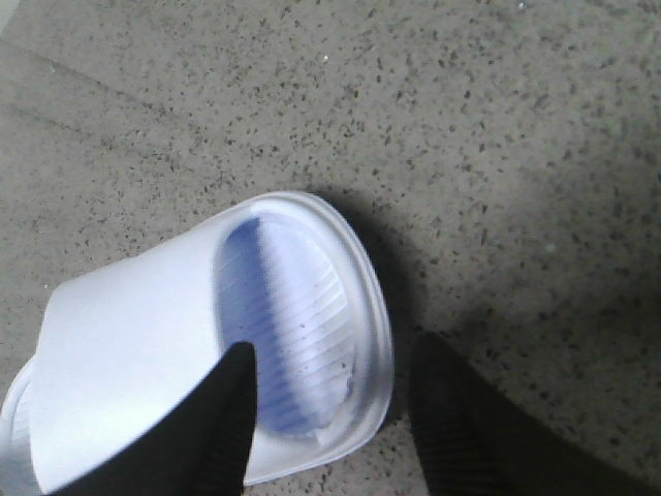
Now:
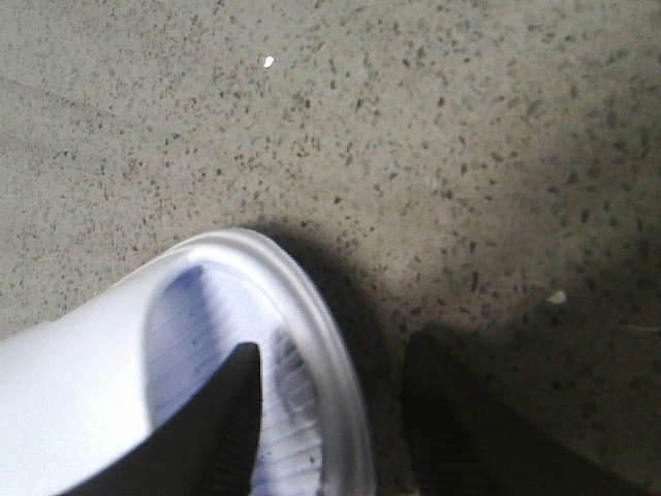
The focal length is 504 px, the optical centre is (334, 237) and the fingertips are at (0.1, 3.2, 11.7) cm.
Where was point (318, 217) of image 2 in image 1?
[358, 186]
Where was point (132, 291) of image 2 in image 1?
[204, 234]
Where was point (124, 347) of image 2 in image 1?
[199, 273]
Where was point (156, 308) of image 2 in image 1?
[223, 249]
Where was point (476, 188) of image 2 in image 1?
[490, 163]
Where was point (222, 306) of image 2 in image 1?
[274, 252]
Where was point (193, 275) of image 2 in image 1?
[255, 223]
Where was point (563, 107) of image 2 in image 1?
[564, 101]
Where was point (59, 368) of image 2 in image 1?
[142, 290]
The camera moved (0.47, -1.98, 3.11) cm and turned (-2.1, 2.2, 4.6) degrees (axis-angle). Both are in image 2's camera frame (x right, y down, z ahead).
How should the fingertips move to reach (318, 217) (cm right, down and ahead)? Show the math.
Same point in image 1: (358, 186)
Lens distortion: small
Without the rotation = (358, 186) rotated by (2.1, -2.2, -4.6) degrees = (334, 166)
Shift in y = 166 − 217 = -51 px
Pixels from centre = 166 − 237 = -71 px
Depth = (focal length × move down − pixels from centre × move ahead) / shift = (504 × (-1.98) − (-71) × 3.11) / (-51) = (-997.92 − (-220.81)) / (-51) = -777.11 / (-51) = 15.2 cm
Right of the camera = (x − centre x) × depth / focal length = (318 − 334) × 15.2 / 504 = -0.5 cm
Down from the camera = (y − centre y) × depth / focal length = (217 − 237) × 15.2 / 504 = -0.6 cm
From the fingertips = (right, down, depth) − fingertips = (-0.5, -0.6, 15.2) − (0.1, 3.2, 11.7) = (-0.6, -3.8, 3.5) cm
Between the fingers? no
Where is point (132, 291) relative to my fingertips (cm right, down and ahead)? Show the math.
Same point in image 1: (204, 234)
Lens distortion: small
Without the rotation = (204, 234) rotated by (2.1, -2.2, -4.6) degrees = (183, 227)
Shift in y = 227 − 291 = -64 px
Pixels from centre = 227 − 237 = -10 px
Depth = (focal length × move down − pixels from centre × move ahead) / shift = (504 × (-1.98) − (-10) × 3.11) / (-64) = (-997.92 − (-31.1)) / (-64) = -966.82 / (-64) = 15.1 cm
Right of the camera = (x − centre x) × depth / focal length = (132 − 334) × 15.1 / 504 = -6.1 cm
Down from the camera = (y − centre y) × depth / focal length = (291 − 237) × 15.1 / 504 = 1.6 cm
From the fingertips = (right, down, depth) − fingertips = (-6.1, 1.6, 15.1) − (0.1, 3.2, 11.7) = (-6.2, -1.6, 3.4) cm
Between the fingers? no
